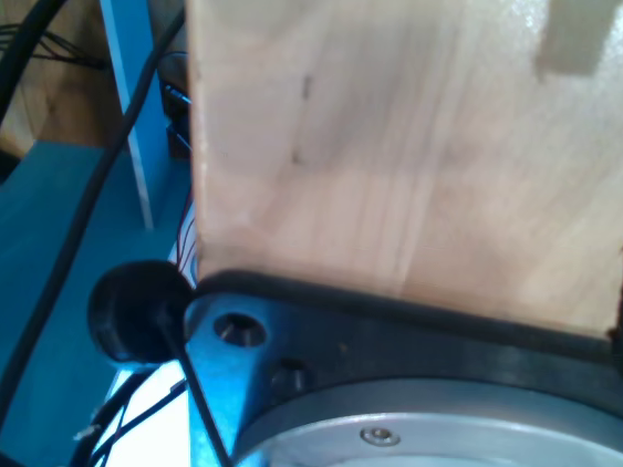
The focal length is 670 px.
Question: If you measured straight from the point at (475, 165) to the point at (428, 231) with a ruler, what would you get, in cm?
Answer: ~1.6 centimeters

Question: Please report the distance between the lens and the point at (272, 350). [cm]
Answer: The camera is 14.5 centimeters from the point at (272, 350).

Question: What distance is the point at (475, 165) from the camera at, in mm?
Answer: Around 110 millimeters.

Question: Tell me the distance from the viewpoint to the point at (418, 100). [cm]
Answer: About 10.3 centimeters from the camera.

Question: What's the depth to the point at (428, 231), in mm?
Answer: Maybe 121 millimeters.

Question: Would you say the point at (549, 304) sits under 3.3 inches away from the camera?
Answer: no

